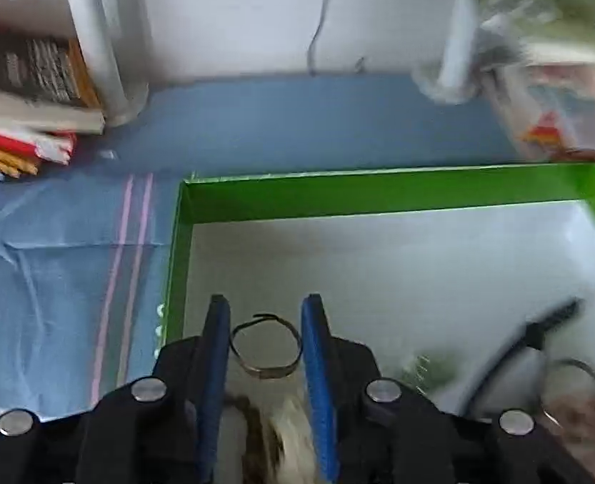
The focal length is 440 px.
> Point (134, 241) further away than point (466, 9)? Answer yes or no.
No
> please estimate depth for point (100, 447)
Approx. 64 mm
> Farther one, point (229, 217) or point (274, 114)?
Point (274, 114)
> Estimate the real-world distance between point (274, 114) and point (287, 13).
Approx. 112 mm
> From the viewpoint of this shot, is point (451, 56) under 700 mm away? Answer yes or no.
Yes
